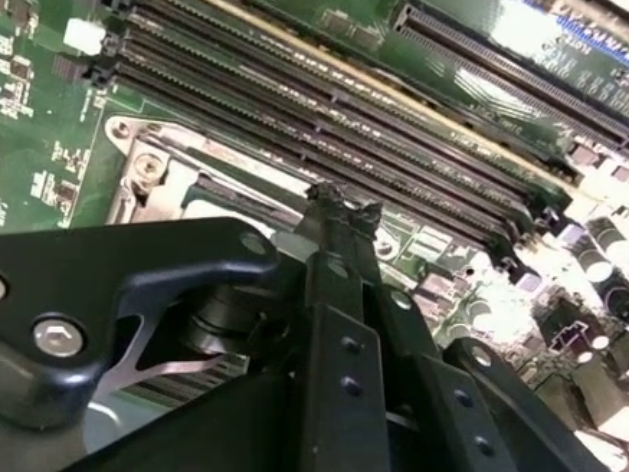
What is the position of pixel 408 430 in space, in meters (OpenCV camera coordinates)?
(0.015, 0.031, 0.089)

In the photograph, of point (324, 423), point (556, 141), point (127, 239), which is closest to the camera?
point (324, 423)

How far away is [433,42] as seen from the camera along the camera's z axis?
0.495 ft

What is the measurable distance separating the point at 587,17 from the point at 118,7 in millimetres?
108

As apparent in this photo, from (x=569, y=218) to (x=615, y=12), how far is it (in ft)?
0.297

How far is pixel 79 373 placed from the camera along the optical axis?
0.066m

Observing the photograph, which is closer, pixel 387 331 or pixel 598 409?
pixel 387 331

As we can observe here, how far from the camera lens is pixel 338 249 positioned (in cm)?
13.2

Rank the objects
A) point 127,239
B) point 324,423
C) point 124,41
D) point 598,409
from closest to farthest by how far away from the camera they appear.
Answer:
point 324,423, point 127,239, point 124,41, point 598,409

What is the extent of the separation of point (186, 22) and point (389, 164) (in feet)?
0.233

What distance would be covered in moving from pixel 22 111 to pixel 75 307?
0.407 ft

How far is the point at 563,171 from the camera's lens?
17.3 centimetres

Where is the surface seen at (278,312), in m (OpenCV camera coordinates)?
(-0.007, 0.015, 0.110)

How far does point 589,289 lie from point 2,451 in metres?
0.196

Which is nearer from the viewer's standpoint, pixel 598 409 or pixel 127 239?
pixel 127 239

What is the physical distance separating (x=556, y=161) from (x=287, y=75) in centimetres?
8.4

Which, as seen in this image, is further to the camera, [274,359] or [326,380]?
[274,359]

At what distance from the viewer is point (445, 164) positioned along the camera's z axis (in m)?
0.176

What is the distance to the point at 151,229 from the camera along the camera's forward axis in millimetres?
99

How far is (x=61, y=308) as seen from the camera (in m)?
0.073

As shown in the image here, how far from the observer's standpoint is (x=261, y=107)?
6.56 inches

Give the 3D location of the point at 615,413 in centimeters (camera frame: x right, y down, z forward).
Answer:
(10.6, 6.3, 20.1)

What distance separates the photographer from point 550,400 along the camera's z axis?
22.4 centimetres
